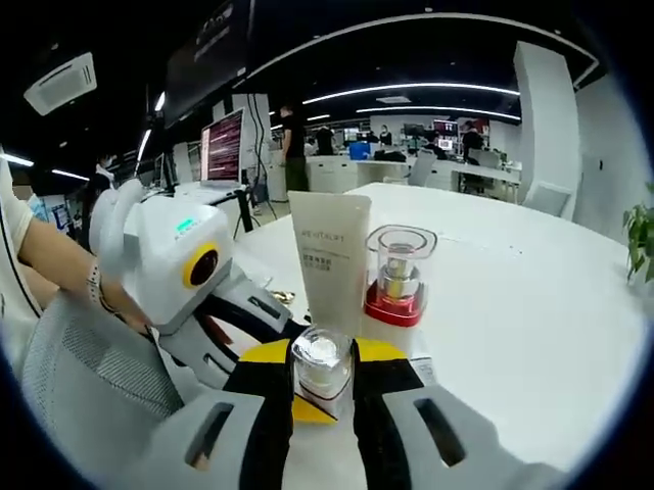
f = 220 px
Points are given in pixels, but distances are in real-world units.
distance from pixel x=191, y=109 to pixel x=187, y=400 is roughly 77.7 centimeters
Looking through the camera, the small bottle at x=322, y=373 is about 9.7 centimeters away.
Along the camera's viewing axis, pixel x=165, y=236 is 7.7 centimeters out.
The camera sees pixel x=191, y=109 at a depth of 51.4 centimeters.
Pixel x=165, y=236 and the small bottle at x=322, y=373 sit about 10.0 centimeters from each other.
